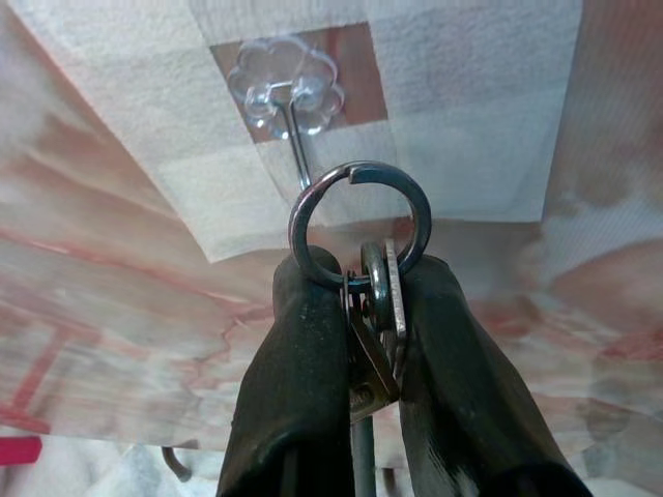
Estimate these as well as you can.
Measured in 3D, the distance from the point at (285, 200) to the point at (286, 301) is 3.0 cm.
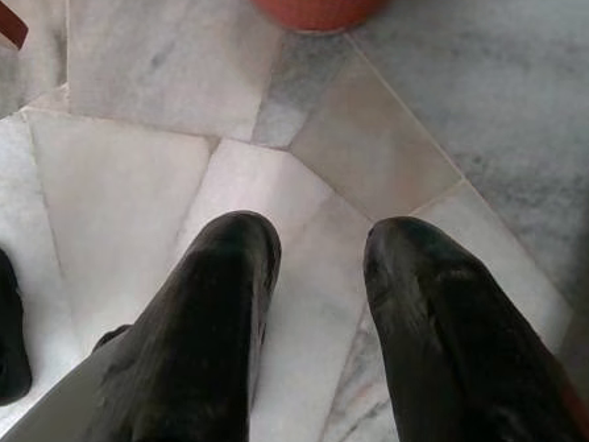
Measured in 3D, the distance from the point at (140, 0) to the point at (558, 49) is 51.1 cm.
